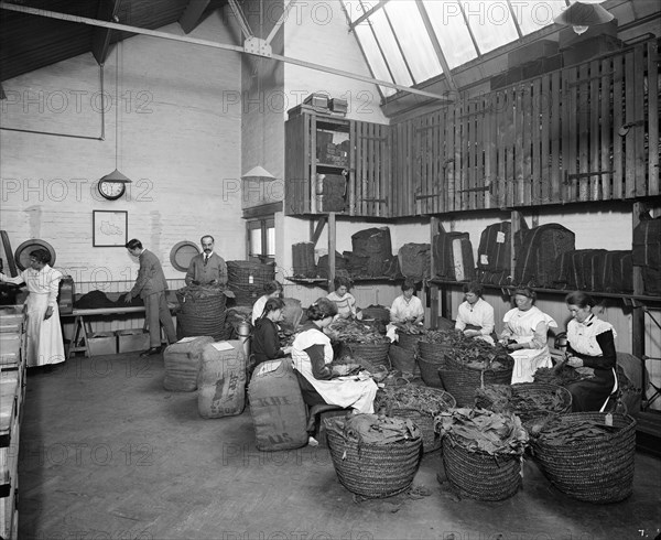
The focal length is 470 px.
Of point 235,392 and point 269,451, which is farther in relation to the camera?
point 235,392

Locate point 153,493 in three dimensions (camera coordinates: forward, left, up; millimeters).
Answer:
(3789, 1437, -1813)

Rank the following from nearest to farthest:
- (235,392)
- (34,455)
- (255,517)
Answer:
(255,517) < (34,455) < (235,392)

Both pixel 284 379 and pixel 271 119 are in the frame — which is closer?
pixel 284 379

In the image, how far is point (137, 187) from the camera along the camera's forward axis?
9.91 meters

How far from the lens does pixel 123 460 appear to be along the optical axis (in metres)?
4.40

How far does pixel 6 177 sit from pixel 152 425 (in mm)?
6363

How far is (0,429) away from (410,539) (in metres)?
2.55

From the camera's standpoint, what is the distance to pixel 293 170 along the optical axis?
8.85 metres

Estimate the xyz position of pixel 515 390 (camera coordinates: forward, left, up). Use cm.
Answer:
(462, -183, -119)

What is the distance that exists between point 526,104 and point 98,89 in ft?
27.0

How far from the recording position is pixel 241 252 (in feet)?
36.4

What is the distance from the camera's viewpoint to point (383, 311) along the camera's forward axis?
8945 mm

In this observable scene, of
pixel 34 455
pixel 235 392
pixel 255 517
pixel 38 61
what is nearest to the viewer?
pixel 255 517

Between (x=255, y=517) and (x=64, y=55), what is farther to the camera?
(x=64, y=55)

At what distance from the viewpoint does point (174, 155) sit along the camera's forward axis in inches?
405

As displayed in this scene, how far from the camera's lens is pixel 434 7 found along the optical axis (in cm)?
813

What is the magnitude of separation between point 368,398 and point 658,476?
102 inches

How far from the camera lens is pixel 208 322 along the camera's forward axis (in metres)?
7.82

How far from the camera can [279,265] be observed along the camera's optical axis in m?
9.12

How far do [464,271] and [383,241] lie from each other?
6.63ft

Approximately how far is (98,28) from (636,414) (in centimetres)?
997

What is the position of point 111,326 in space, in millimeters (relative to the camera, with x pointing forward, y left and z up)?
(9477, 4444, -1153)
